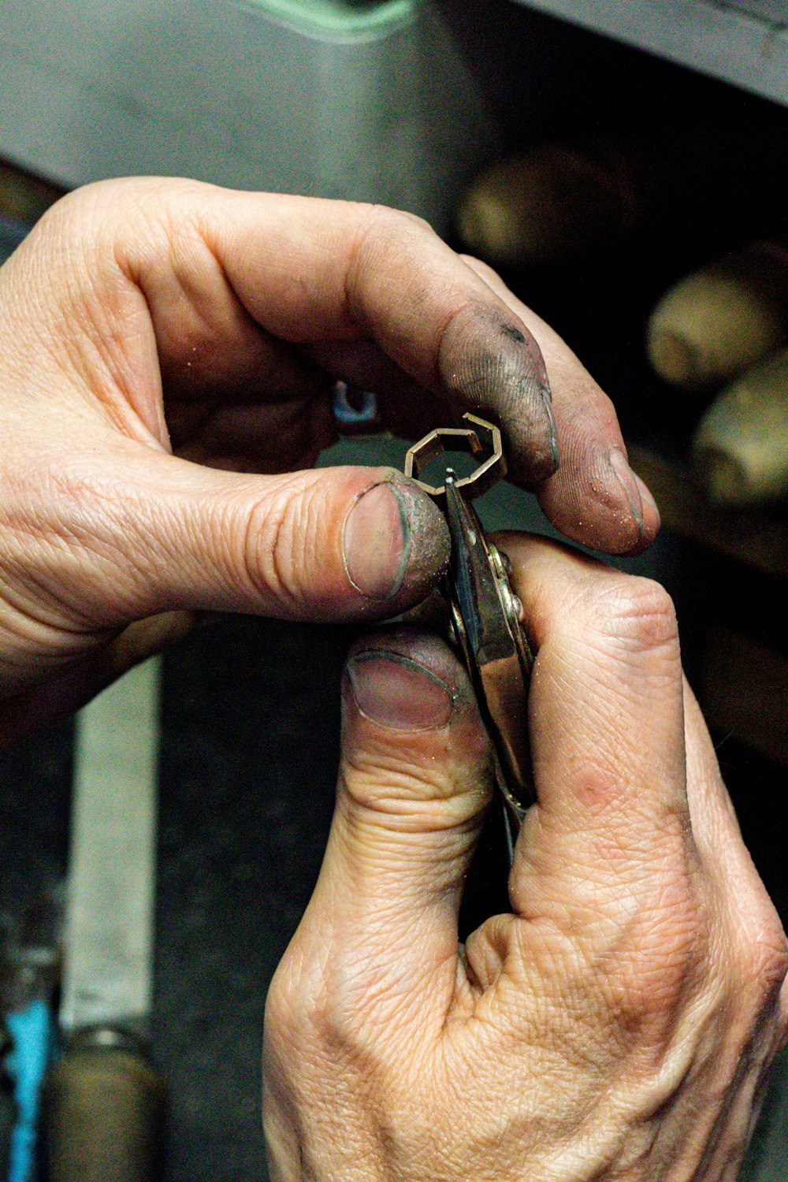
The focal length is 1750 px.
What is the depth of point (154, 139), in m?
0.380
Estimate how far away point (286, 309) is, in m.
0.331
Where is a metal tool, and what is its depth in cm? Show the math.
Position in the image: (483, 607)
Edge pixels: (451, 429), (511, 851)
Span in the image = √((511 − 451)² + (851 − 429)²) = 426 px
True span ≈ 6.6 cm
Depth = focal length × true span ÷ span in the image = 1750 × 6.6 ÷ 426 = 27.1 cm
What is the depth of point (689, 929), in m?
0.268
